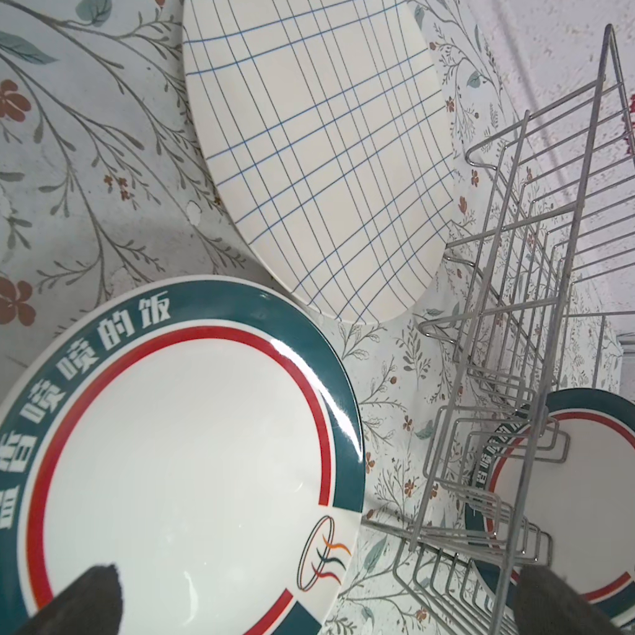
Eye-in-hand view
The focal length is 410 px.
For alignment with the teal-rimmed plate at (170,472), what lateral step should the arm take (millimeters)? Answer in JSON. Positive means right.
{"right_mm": -69}
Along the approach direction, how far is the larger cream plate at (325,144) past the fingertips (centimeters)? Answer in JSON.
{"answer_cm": 24.6}
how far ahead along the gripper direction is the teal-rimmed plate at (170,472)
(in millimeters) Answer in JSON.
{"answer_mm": 93}
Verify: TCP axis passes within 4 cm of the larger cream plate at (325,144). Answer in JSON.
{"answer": false}
